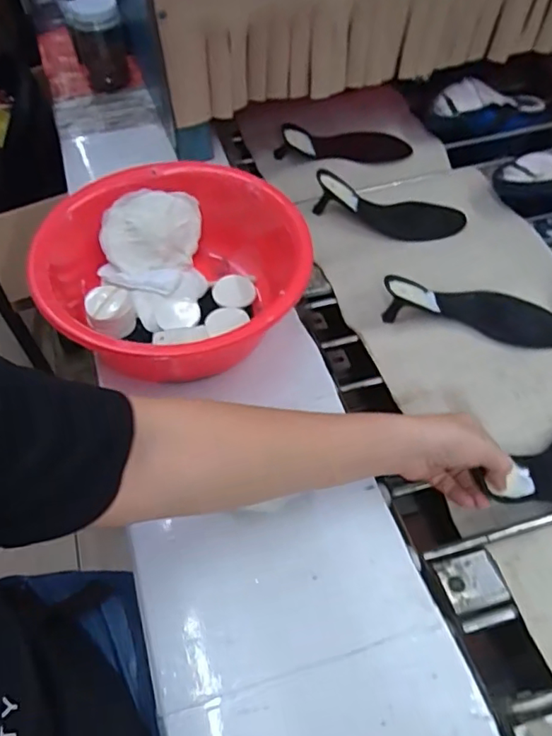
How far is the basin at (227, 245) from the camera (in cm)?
60.5
